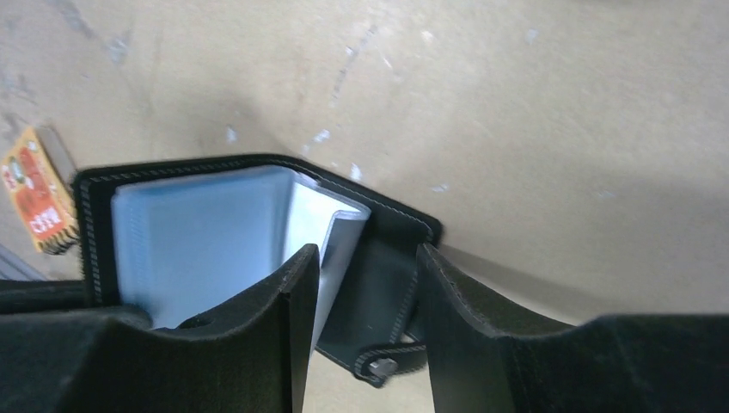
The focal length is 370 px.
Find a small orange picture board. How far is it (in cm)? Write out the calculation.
Pixel: (33, 185)
Edges: (14, 146), (67, 248)
Size in pixels = √((67 − 14)² + (248 − 146)²) = 115 px
Physical size ≈ 8.4 cm
Depth = focal length × physical size / size in pixels = 370 × 8.4 / 115 = 27.0 cm
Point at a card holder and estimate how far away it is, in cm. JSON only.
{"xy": [370, 320], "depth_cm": 17.8}
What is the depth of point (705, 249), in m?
0.112
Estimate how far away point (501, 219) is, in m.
0.138
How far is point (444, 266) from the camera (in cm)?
11.6
